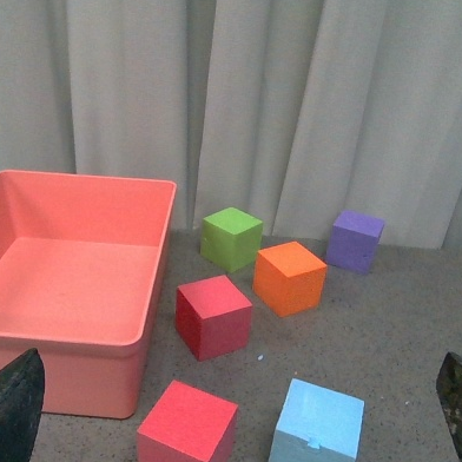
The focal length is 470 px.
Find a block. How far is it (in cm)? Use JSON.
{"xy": [185, 436], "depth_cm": 34.6}
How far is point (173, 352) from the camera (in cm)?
50.6
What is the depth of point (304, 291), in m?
0.562
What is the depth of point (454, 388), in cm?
9.5
